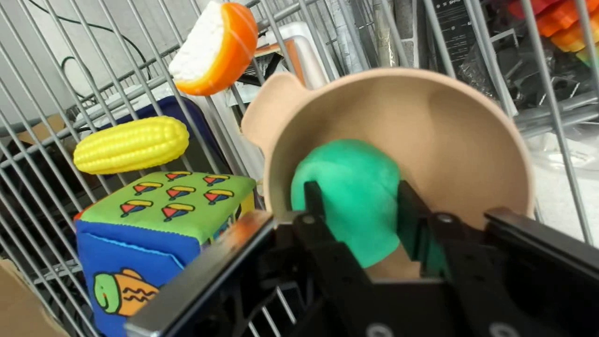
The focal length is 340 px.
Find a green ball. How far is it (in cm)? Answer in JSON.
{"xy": [354, 172], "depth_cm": 15.8}
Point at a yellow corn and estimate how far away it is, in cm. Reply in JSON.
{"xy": [140, 144], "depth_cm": 21.1}
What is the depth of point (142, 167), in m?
0.220
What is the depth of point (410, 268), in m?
0.175
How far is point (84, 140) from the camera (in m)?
0.236
